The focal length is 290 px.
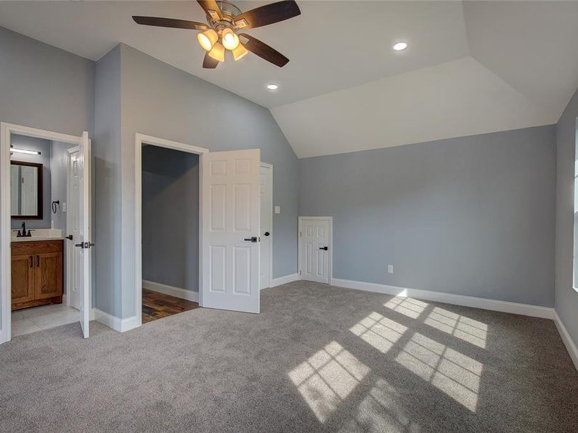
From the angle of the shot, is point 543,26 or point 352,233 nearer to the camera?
point 543,26

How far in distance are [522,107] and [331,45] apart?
2401 millimetres

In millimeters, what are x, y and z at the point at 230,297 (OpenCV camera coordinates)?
(-747, 1038, 3717)

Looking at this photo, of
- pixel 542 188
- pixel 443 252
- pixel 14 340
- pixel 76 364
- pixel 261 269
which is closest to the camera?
pixel 76 364

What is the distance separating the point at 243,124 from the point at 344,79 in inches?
63.8

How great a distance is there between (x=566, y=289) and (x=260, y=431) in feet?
10.5

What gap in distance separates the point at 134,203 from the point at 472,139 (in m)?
4.33

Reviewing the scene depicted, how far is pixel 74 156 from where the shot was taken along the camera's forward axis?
3.51 meters

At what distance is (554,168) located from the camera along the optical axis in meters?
3.32

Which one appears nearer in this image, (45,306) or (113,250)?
(113,250)

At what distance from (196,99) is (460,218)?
12.7ft

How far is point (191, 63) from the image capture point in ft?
11.1

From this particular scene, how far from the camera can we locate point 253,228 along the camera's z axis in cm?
358

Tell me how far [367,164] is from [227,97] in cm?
242

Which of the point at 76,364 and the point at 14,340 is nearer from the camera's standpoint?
the point at 76,364

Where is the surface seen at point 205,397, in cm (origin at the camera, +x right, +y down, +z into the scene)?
(-55, 120, 194)

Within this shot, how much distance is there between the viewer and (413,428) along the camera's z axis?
1.63 meters

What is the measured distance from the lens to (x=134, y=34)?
289 cm

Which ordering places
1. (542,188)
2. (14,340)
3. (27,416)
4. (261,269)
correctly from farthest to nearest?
(261,269)
(542,188)
(14,340)
(27,416)

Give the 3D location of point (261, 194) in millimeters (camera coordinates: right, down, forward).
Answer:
(-443, -366, 4811)

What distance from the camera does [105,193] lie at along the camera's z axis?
3.27 m

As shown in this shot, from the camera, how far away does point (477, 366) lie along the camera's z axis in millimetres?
2282

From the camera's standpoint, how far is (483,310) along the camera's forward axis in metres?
3.66
